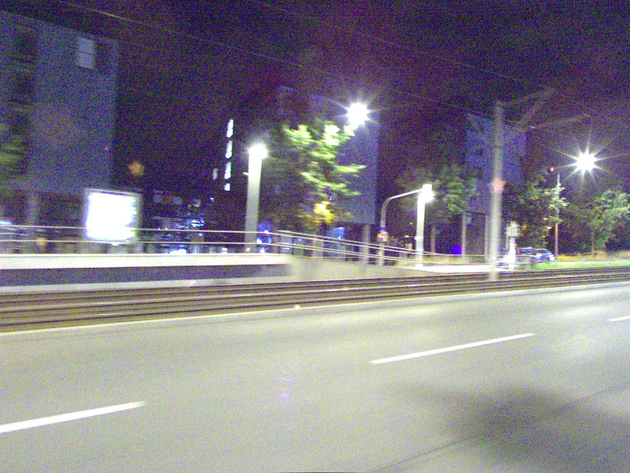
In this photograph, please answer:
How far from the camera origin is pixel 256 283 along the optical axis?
1374 centimetres

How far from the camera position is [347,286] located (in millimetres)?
12824

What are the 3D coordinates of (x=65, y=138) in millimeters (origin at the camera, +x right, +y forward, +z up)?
(-22024, 34649, 8275)

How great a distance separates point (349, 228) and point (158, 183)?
30.7 metres

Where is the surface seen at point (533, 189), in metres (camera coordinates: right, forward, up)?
(27.20, 47.80, 5.68)

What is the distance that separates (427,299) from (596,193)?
5649 cm

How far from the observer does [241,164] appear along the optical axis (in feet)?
180

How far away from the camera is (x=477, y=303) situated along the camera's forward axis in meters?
9.12

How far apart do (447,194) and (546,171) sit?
58.0ft

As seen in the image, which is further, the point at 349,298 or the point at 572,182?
the point at 572,182

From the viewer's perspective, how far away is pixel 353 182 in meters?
48.4

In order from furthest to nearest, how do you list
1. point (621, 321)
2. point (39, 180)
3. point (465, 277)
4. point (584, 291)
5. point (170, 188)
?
point (170, 188), point (39, 180), point (465, 277), point (584, 291), point (621, 321)

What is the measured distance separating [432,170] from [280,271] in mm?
28463

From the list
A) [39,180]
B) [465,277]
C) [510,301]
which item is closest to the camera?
[510,301]

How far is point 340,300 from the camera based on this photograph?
947cm

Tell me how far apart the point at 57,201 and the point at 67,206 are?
3.19 feet

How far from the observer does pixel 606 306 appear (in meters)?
8.72

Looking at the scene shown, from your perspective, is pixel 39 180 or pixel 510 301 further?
pixel 39 180

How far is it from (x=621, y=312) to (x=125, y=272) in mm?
13765

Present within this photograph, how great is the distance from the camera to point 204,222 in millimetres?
55020

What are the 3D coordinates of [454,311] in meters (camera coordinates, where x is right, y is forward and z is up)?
(2.90, 8.01, -1.49)

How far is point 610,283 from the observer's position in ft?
44.1

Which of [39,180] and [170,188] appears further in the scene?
[170,188]
